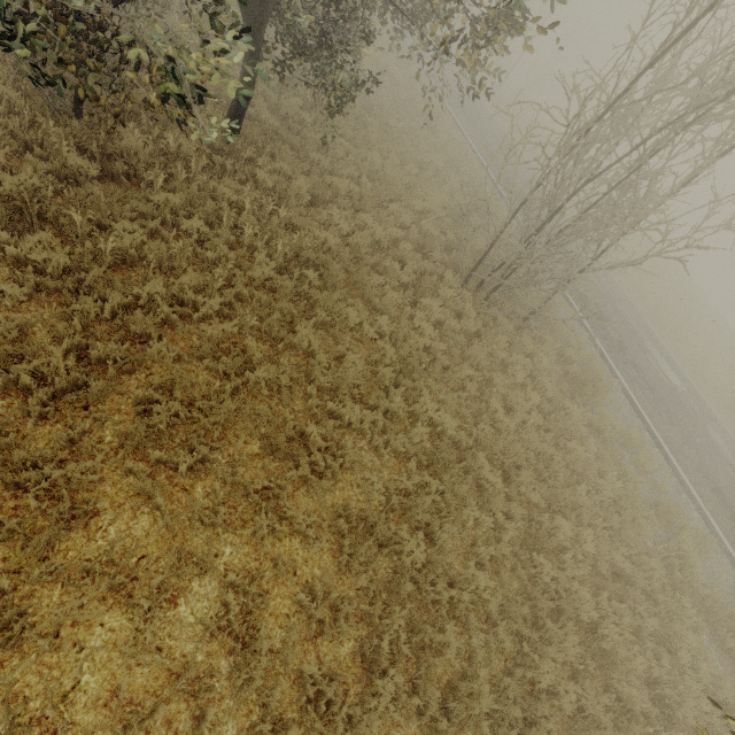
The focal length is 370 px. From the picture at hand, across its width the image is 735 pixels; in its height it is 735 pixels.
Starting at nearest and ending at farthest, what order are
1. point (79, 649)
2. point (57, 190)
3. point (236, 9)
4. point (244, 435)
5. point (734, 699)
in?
point (79, 649), point (244, 435), point (57, 190), point (734, 699), point (236, 9)

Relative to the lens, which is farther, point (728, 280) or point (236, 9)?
point (728, 280)

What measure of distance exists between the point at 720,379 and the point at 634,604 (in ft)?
65.1

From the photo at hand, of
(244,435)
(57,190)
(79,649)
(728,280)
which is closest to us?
(79,649)

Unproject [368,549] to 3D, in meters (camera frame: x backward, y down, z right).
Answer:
(-5.68, 2.82, 0.01)

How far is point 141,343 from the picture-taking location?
5.68 m

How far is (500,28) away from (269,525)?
830cm

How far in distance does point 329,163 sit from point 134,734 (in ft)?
43.0

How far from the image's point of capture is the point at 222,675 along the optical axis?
3.74 metres

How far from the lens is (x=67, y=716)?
11.2 feet

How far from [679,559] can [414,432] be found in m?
8.28

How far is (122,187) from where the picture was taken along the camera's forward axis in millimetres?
7176

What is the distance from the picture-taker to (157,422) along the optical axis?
4914 millimetres

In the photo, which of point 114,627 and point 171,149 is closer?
point 114,627

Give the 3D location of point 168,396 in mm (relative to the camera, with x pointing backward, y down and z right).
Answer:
(-5445, 434, -2952)

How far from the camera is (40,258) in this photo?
5211mm

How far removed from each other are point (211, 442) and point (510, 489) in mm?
5930

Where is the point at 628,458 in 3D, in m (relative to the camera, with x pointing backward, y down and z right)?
(-10.80, 2.68, 7.68)

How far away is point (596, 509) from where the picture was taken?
8.66 metres

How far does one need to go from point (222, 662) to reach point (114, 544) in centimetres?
180

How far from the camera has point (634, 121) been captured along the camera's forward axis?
344 inches

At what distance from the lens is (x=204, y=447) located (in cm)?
485

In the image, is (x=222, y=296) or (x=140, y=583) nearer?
(x=140, y=583)
